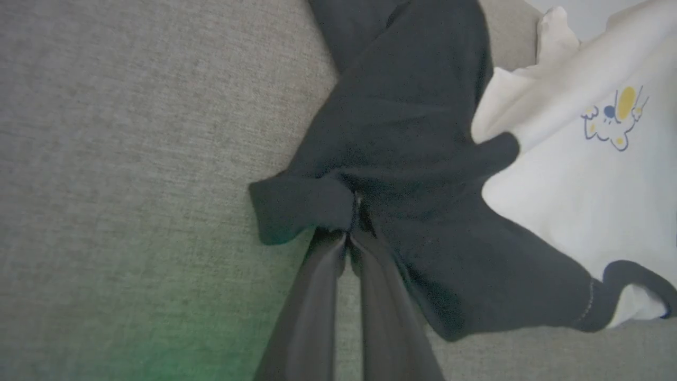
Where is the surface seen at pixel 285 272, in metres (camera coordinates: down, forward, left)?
(0.035, 0.102, 0.020)

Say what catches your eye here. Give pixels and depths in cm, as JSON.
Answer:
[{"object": "shirt", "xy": [402, 133], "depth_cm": 14.2}, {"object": "tabletop", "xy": [133, 158], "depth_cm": 9.4}]

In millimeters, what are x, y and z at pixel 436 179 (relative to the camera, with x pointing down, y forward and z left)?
(-1, 138, -53)

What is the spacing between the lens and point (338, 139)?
0.13 metres

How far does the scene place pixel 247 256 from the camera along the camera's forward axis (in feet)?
0.32

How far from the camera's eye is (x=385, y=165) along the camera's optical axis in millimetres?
136

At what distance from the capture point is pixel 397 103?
0.14 meters

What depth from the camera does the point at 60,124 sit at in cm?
8.9

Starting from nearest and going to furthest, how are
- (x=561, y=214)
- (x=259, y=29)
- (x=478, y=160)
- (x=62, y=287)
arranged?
(x=62, y=287), (x=259, y=29), (x=478, y=160), (x=561, y=214)

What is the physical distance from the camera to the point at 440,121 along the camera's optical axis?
0.15m

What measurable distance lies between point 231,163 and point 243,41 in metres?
0.06

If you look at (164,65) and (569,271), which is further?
(569,271)

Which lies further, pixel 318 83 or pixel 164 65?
pixel 318 83

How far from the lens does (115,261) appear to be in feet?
0.28

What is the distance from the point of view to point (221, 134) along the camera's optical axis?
0.11m

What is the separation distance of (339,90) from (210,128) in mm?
66

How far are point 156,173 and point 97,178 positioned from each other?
19 millimetres

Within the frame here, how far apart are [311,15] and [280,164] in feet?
0.30
